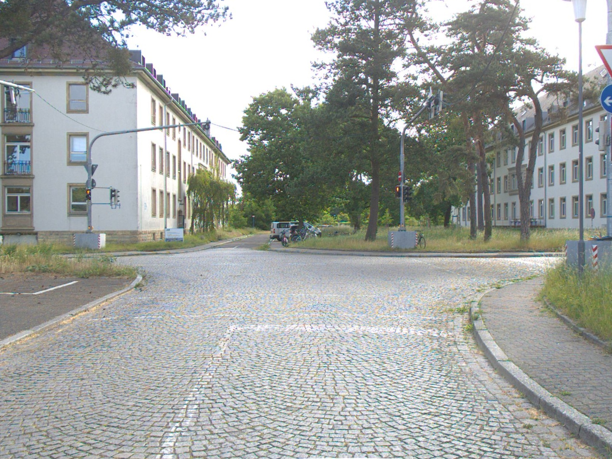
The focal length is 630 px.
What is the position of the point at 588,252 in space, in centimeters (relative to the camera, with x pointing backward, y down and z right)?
(-1247, 44, 566)

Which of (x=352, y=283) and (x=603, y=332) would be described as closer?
(x=603, y=332)

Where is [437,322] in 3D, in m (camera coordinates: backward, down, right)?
(-10.13, 1.44, 2.12)

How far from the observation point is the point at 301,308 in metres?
11.4

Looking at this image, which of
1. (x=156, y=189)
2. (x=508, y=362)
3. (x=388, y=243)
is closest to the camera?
(x=508, y=362)

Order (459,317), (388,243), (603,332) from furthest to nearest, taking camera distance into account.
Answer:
(388,243) > (459,317) > (603,332)

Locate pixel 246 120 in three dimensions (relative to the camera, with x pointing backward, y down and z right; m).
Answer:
(-54.64, -9.04, -5.13)

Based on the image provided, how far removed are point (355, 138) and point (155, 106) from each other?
19.9 metres

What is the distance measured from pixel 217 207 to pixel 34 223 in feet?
71.6

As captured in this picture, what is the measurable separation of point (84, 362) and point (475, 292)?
395 inches

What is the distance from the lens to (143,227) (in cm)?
4683

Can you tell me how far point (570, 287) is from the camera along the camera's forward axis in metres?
11.2

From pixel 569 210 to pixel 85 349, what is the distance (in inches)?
2555

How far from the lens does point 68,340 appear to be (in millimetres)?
8626

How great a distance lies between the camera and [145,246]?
4287 cm

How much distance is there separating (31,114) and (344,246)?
24.7m

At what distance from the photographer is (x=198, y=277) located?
18.5 meters

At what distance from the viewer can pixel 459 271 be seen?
68.3ft

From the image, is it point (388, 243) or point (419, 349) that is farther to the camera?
point (388, 243)

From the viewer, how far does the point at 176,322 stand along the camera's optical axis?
10.0m

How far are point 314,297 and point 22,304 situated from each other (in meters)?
5.75

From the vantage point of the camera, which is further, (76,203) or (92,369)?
(76,203)

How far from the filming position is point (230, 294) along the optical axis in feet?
45.0
